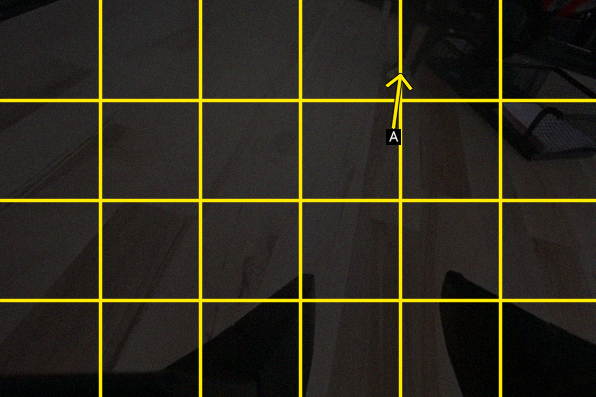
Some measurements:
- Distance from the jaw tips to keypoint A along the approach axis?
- 0.379 meters
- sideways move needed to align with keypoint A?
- right by 0.049 meters
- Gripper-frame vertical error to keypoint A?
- up by 0.053 meters
